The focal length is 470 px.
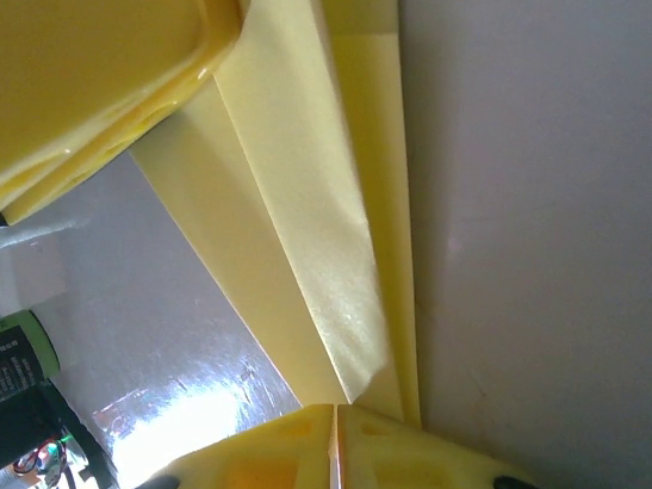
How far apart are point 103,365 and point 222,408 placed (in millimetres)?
119

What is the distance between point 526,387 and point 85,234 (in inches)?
6.47

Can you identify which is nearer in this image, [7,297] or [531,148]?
[531,148]

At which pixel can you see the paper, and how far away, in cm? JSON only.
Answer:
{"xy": [312, 236], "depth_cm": 7.8}

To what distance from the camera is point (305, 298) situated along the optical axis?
0.086 m

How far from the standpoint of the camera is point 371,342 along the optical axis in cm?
7.8

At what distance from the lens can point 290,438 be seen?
0.244 feet

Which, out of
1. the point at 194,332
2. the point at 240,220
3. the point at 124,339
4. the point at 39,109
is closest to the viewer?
the point at 39,109

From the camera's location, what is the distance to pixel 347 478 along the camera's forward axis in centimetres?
6.3

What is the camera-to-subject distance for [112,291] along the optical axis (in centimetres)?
17.8

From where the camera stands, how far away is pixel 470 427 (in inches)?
2.95

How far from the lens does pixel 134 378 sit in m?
0.204

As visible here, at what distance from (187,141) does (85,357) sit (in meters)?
0.205

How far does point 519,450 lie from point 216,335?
85mm

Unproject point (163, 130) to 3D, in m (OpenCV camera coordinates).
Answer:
(-0.036, -0.025, 0.105)

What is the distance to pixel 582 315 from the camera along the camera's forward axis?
0.183 feet

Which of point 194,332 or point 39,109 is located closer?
point 39,109

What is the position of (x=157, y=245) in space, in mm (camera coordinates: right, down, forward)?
(-48, 0, 133)
